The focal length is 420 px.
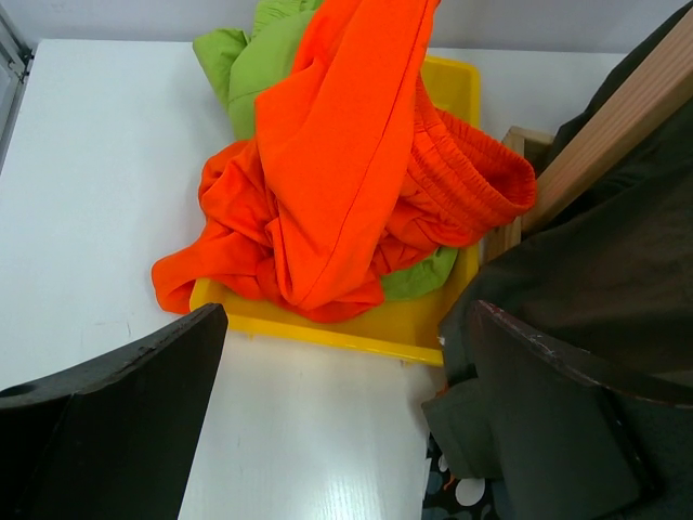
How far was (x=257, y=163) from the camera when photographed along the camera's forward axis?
0.353m

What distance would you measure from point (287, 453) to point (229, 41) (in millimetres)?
384

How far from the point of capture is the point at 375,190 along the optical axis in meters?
0.330

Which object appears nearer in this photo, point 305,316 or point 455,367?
point 455,367

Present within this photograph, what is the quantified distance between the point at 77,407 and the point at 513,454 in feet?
0.334

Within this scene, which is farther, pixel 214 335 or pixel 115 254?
pixel 115 254

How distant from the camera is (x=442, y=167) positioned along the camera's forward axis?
0.338m

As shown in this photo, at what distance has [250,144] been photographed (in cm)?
36.0

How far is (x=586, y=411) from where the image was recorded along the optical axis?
7.6 cm

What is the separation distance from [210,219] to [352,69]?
7.03 inches

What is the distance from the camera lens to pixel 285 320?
1.344ft

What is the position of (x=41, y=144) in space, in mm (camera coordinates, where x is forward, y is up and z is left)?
(474, 132, 342)

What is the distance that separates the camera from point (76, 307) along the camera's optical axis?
39.7 centimetres

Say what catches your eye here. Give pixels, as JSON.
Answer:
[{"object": "yellow tray", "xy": [325, 330]}]

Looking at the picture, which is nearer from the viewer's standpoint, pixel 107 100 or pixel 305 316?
pixel 305 316

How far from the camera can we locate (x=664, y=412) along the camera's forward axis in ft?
0.188

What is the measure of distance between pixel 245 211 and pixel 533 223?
10.92 inches

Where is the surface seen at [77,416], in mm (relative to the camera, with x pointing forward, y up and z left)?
(70, -26, 45)
